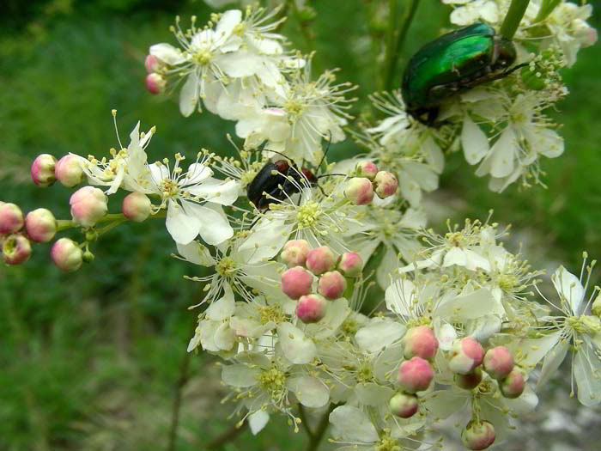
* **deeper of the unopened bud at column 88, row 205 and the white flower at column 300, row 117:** The white flower
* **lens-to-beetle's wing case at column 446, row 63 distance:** 0.14 m
